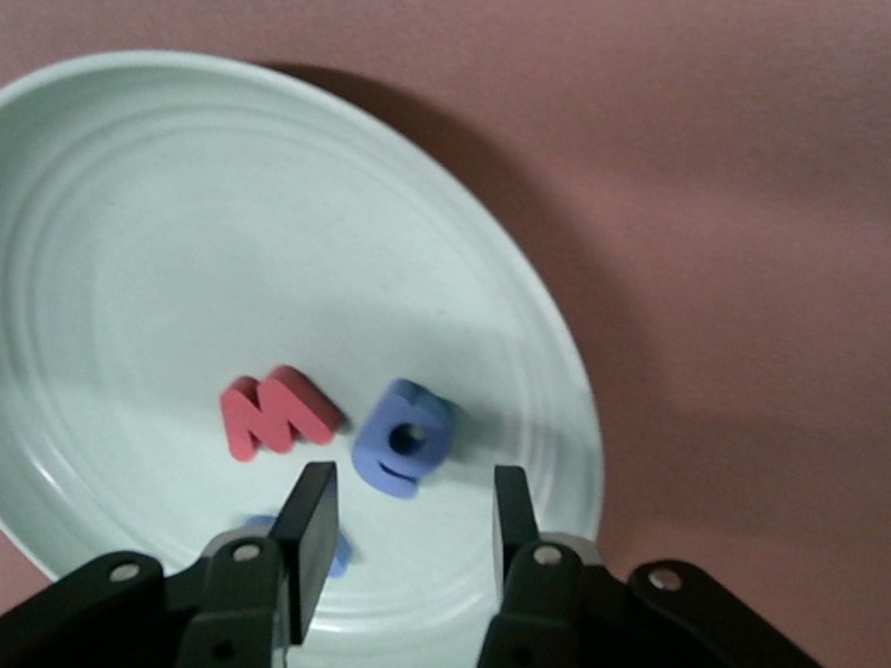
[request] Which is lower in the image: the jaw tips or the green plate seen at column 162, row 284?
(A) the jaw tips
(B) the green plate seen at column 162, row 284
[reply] A
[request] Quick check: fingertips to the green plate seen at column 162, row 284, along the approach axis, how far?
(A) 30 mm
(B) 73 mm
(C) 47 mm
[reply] A
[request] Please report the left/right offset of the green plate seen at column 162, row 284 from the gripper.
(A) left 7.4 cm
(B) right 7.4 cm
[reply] A
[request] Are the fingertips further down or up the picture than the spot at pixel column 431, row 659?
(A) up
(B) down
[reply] A
